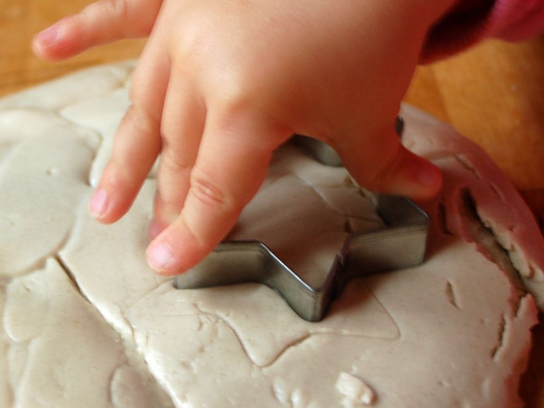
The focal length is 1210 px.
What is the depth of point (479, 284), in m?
0.28
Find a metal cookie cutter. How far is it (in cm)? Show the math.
Pixel: (344, 263)
Edges: (175, 287), (428, 226)
Size in pixels = sqrt((428 - 175)**2 + (287 - 226)**2) = 260 px
Real size ~ 5.8 cm
Distance = focal length * real size / size in pixels = 1210 * 5.8 / 260 = 27.0 cm
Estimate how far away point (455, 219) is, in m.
0.29
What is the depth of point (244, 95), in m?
0.25
